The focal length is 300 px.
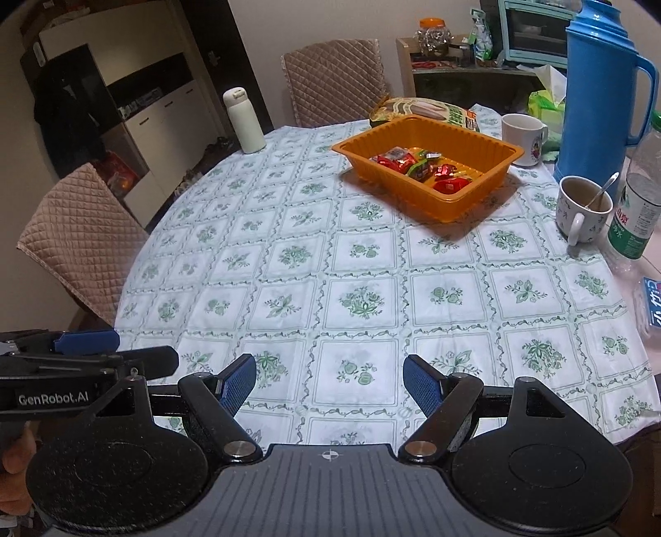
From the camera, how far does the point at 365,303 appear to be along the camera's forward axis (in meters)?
0.362

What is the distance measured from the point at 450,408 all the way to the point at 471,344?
0.820ft

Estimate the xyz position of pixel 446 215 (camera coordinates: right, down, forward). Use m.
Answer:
(0.164, -0.097, 0.404)

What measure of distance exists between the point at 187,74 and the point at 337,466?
139.49 inches

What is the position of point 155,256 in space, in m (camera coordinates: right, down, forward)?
(-0.354, -0.059, 0.557)

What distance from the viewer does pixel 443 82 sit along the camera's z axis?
3.965ft

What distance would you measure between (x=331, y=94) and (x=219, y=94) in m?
2.376

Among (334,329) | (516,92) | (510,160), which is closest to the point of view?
(334,329)

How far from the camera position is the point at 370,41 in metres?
0.975

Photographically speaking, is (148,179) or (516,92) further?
(148,179)

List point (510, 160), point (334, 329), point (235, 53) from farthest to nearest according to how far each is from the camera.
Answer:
point (235, 53), point (510, 160), point (334, 329)

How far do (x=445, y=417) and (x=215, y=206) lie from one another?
2.096 ft

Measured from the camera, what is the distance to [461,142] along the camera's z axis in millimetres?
485

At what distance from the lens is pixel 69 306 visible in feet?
5.510

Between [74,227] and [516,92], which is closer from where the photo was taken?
[74,227]

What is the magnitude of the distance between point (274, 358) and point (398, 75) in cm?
150.2

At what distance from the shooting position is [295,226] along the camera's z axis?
0.491 m

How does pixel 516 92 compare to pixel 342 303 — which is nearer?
pixel 342 303

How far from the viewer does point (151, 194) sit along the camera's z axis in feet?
7.001

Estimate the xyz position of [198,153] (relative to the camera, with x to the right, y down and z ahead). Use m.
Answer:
(-1.306, -1.311, 2.688)

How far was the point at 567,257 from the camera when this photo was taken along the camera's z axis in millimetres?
317

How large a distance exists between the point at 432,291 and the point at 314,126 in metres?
1.218

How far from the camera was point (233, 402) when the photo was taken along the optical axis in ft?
0.329
